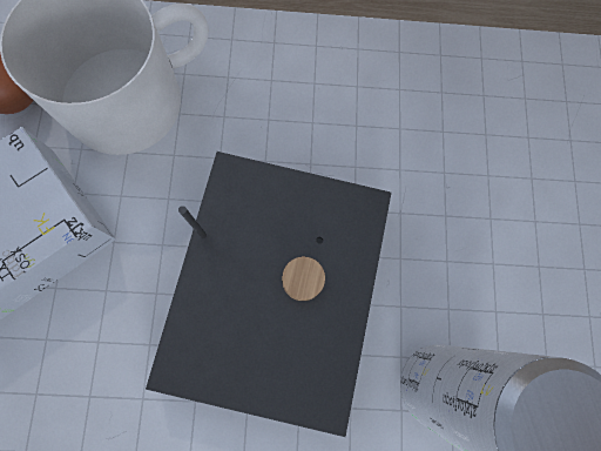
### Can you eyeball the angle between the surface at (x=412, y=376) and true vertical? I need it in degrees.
0 degrees.

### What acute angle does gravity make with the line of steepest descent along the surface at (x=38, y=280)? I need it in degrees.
0 degrees.

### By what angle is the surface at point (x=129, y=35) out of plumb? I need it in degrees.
1 degree.

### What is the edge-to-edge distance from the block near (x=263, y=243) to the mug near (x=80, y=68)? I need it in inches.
1.9 in.

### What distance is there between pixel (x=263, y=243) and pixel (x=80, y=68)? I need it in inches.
7.8 in.

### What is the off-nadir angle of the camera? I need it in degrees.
14 degrees.

